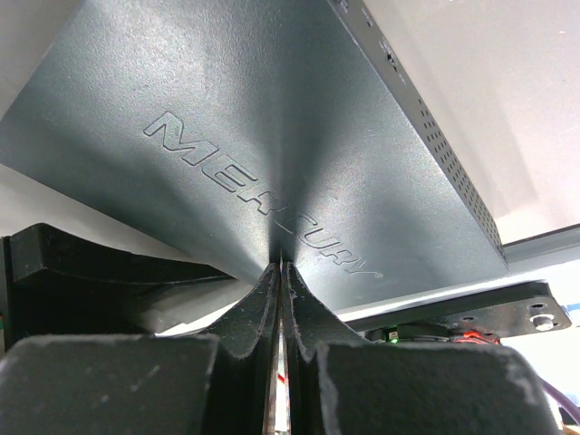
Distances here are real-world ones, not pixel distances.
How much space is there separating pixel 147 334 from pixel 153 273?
4.7 centimetres

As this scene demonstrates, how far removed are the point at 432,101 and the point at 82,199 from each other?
0.114 m

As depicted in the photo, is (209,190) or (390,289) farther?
(390,289)

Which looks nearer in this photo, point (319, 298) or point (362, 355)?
point (362, 355)

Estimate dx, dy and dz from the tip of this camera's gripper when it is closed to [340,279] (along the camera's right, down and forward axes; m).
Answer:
(0.026, 0.006, 0.007)

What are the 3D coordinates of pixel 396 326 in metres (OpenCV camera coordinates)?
(0.075, 0.075, 0.249)

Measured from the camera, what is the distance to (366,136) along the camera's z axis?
0.286 feet

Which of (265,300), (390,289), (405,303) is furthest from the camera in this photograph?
(405,303)

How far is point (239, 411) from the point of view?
0.150ft

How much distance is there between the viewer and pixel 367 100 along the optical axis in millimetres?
78

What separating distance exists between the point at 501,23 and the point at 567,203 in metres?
0.093

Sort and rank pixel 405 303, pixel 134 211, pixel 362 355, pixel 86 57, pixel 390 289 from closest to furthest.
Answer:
pixel 362 355, pixel 86 57, pixel 134 211, pixel 390 289, pixel 405 303

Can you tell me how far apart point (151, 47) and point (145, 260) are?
108mm

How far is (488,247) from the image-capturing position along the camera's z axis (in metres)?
0.126

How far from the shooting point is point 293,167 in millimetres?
99

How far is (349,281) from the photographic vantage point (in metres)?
0.157

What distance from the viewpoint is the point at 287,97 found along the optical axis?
0.079 metres

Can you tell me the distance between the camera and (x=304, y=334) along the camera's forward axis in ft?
0.250

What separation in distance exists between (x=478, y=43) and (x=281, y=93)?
0.176 feet

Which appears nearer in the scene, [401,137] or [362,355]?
[362,355]

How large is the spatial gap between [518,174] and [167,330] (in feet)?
0.615

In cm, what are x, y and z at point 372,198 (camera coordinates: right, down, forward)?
(2.5, -0.7, 10.8)

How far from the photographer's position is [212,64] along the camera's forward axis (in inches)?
2.90

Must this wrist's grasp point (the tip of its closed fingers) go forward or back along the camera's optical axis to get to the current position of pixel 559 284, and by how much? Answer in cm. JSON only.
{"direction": "forward", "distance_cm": 5.6}

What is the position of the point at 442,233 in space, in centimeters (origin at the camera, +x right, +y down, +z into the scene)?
(5.2, 0.4, 12.0)

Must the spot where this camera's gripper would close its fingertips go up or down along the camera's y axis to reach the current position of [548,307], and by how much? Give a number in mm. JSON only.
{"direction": "down", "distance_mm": 34}

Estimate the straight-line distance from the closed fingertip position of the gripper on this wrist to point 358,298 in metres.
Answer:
0.048
